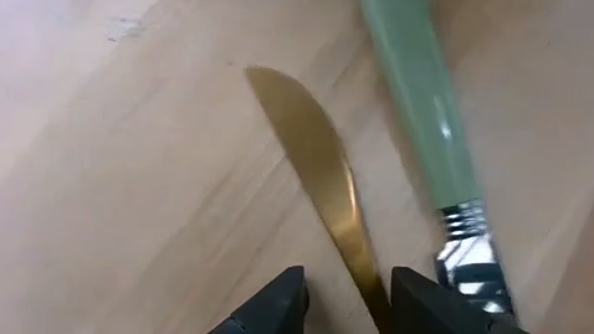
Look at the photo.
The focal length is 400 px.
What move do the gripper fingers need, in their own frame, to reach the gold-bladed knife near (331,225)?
left by 6 mm, then up by 18 mm, then back by 2 mm

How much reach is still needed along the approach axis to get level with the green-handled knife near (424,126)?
7 mm

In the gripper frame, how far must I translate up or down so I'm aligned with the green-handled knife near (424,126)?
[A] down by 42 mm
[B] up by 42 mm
[B] up by 42 mm

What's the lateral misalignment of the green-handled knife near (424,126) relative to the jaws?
right by 18 mm

